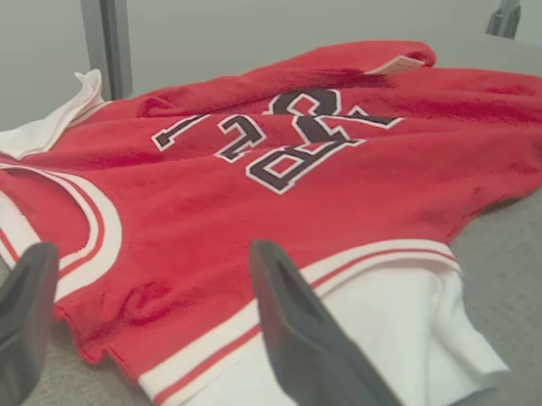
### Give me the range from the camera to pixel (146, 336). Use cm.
18.8 centimetres.

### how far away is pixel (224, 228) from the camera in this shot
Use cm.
About 24.5 centimetres.

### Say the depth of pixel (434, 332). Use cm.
Approximately 20.7 centimetres.

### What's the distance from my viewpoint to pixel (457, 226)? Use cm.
I'd say 27.4 centimetres.

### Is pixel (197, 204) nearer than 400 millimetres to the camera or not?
Yes

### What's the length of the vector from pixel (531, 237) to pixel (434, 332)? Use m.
Looks like 0.105 metres.

